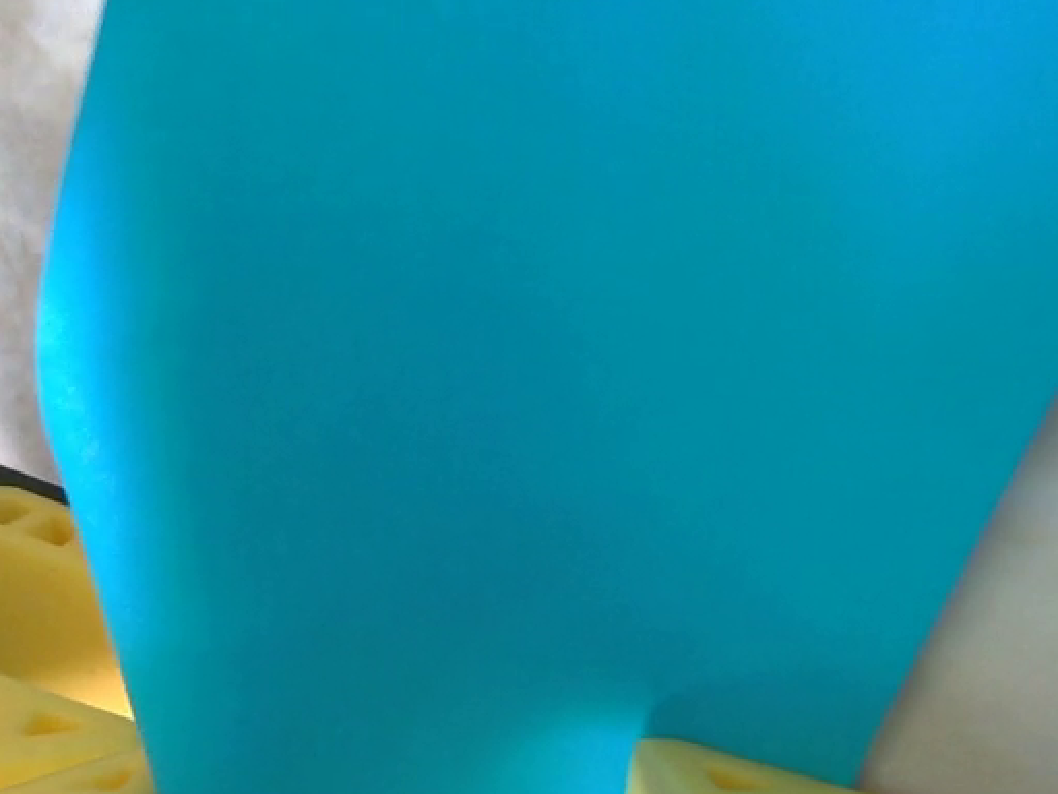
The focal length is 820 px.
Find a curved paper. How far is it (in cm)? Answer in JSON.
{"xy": [542, 379], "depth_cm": 7.6}
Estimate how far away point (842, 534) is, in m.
0.07
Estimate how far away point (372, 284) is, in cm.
7.2
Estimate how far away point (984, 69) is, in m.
0.06
